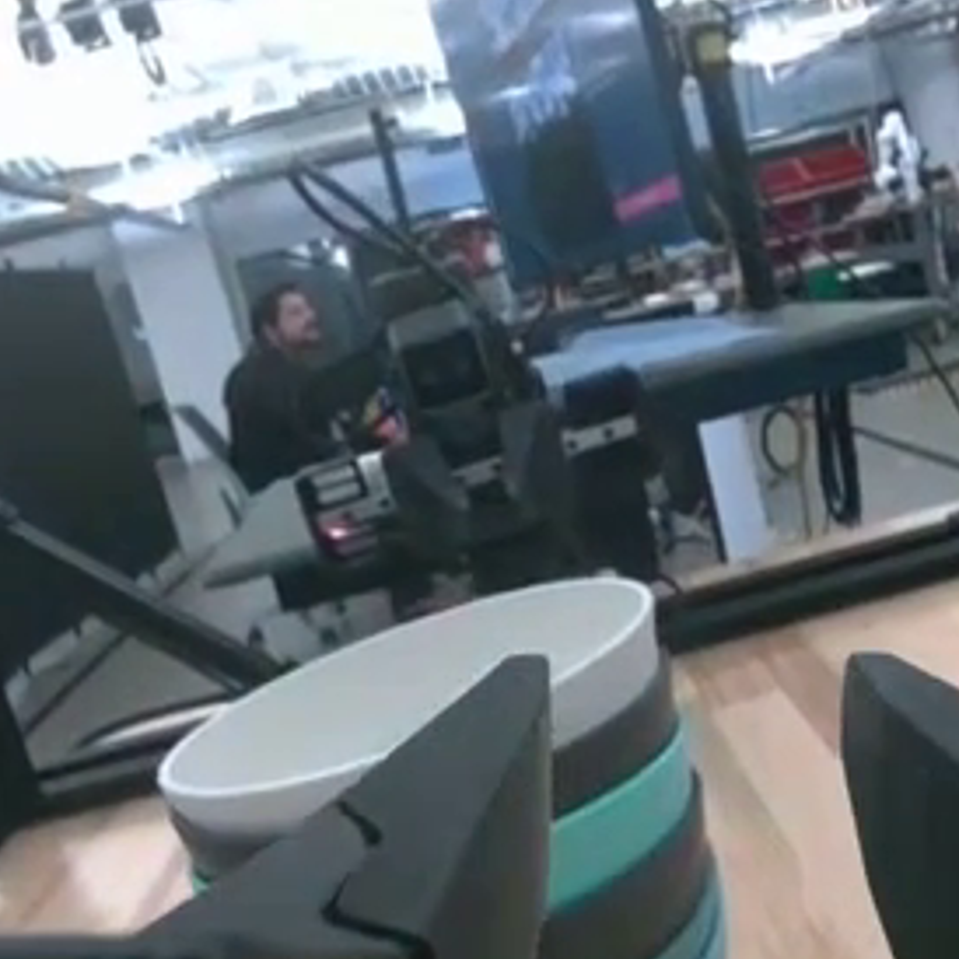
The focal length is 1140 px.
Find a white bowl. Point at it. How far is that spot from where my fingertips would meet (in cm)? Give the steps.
Where the fingertips would meet: pixel (699, 695), depth: about 10.9 cm
White bowl: pixel (299, 736), depth: about 37.4 cm
Forward = object depth - fingertip depth = 37.4 - 10.9 = 26.5 cm
Right of the fingertips: about -10.6 cm
Down from the fingertips: about 5.9 cm
Distance = sqrt(forward^2 + right^2 + down^2) = sqrt(26.5^2 + (-10.6)^2 + 5.9^2) = 29.1 cm
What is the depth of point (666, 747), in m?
0.316
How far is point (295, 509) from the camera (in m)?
1.293
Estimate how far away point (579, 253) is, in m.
1.252
